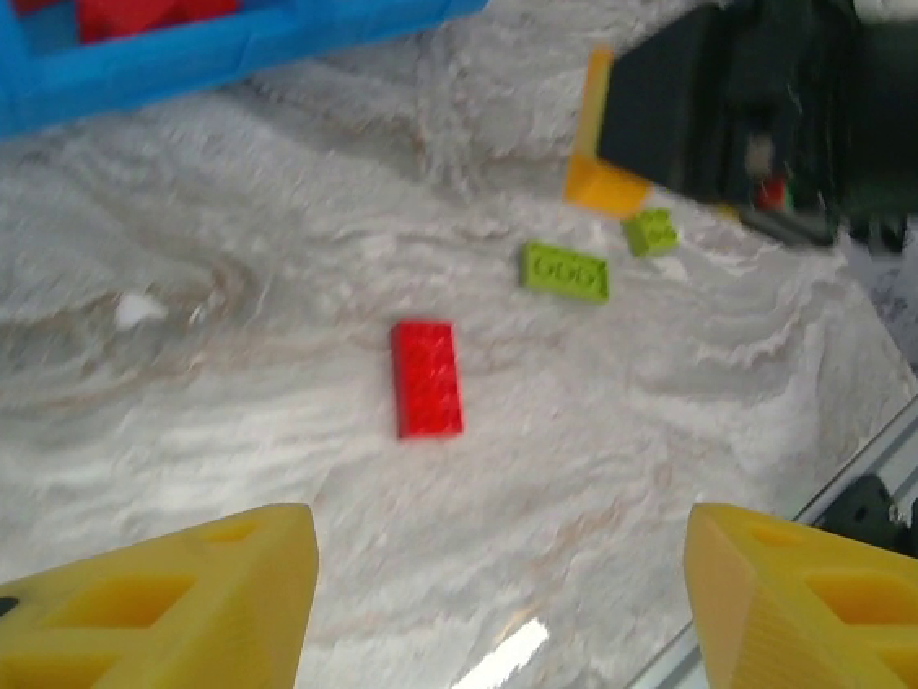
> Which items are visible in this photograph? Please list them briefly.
Red brick, two green bricks, blue container with red contents, yellow gripper fingers, black-and-yellow device
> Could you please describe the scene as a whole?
A grey and white marbled surface holds a red toy brick near the centre and two green bricks to its upper right. A blue container with red contents is partly visible at the upper left, while a blurred black device with yellow parts extends in from the upper right. Two yellow gripper fingers appear at the lower corners, and a metallic rail runs along the lower right.
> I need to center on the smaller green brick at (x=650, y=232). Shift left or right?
Right.
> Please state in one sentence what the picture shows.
The picture shows a red toy brick and two green toy bricks on a marbled surface, with a blue container at the upper left and yellow gripper fingers in the foreground.
